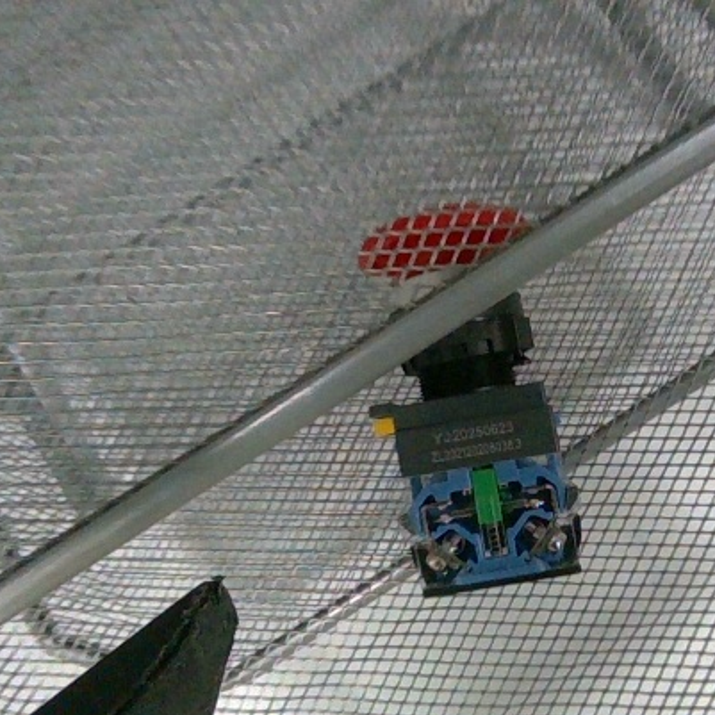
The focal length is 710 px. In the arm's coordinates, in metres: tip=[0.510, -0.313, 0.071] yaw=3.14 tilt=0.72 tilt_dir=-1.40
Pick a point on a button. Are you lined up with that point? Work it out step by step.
Button: at (475, 446)
Spot straight below the gripper: (516, 583)
Gap right in the image ≈ -0.008 m
Gap up in the image ≈ 0.028 m
Image right, in the arm's axes = (cos(yaw), sin(yaw)) = (cos(3.14), sin(3.14)) = (-1.000, 0.002)
Image up, in the arm's axes = (-sin(yaw), cos(yaw)) = (-0.002, -1.000)
Move = gap right × image right + gap up × image up = -0.008 × (-1.000, 0.002) + 0.028 × (-0.002, -1.000) = (0.008, -0.028) m
New position = tip + move = (0.510, -0.313) + (0.008, -0.028) = (0.518, -0.341) m
Length of the move = √(0.008² + (-0.028)²) = 0.029 m
Lined up (within 0.02 m)? 0.029 ≥ 0.02, so no
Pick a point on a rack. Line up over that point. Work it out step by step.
Rack: at (410, 345)
Spot straight below the gripper: (516, 583)
Gap right in the image ≈ -0.015 m
Gap up in the image ≈ 0.037 m
Image right, in the arm's axes = (cos(yaw), sin(yaw)) = (cos(3.14), sin(3.14)) = (-1.000, 0.002)
Image up, in the arm's axes = (-sin(yaw), cos(yaw)) = (-0.002, -1.000)
Move = gap right × image right + gap up × image up = -0.015 × (-1.000, 0.002) + 0.037 × (-0.002, -1.000) = (0.015, -0.037) m
New position = tip + move = (0.510, -0.313) + (0.015, -0.037) = (0.525, -0.350) m
Length of the move = √(0.015² + (-0.037)²) = 0.040 m
Lined up already (within 0.02 m)? 0.040 ≥ 0.02, so no
